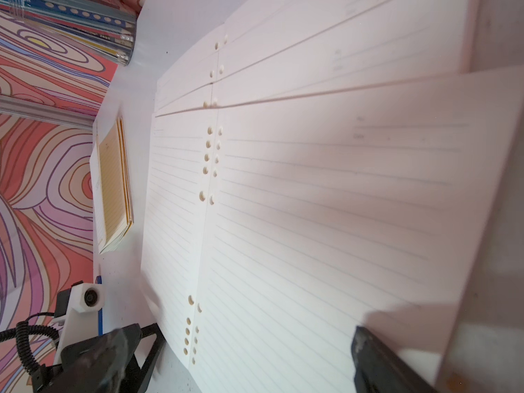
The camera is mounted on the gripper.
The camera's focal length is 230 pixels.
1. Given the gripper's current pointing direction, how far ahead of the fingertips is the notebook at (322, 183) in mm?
48
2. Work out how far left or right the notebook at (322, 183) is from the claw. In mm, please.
right 39
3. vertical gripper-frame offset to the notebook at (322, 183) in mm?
up 46
